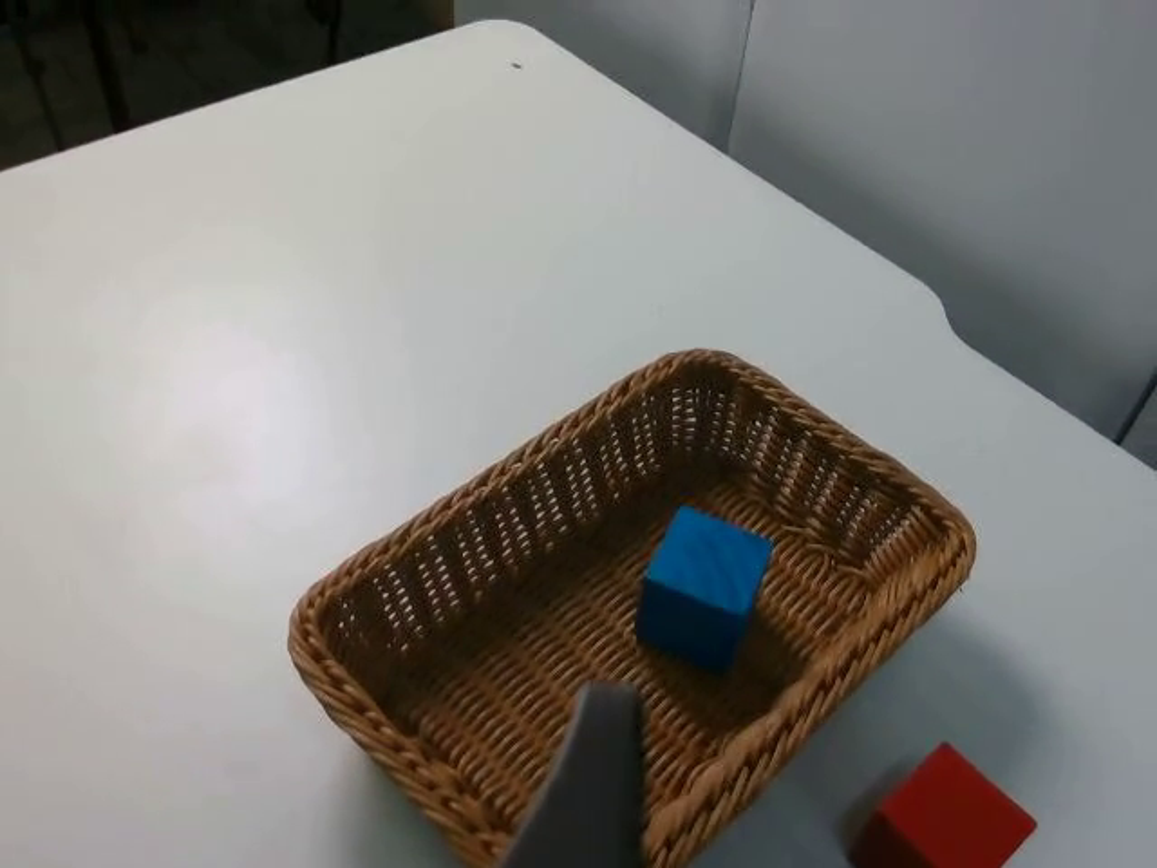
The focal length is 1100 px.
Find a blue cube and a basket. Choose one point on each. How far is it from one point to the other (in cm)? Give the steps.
Blue cube: pixel (704, 583), depth ≈ 50.9 cm
Basket: pixel (508, 485), depth ≈ 54.4 cm
Offset in the image plane ≈ 10.3 cm
Depth offset = 54.4 - 50.9 = 3.5 cm
Total distance = √(offset in the image plane² + depth offset²) = √(10.3² + 3.5²) = 10.9 cm
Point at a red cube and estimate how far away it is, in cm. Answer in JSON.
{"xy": [944, 820], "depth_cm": 45.4}
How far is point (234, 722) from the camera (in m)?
0.513
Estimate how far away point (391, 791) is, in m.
0.496
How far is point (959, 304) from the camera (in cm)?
81.0
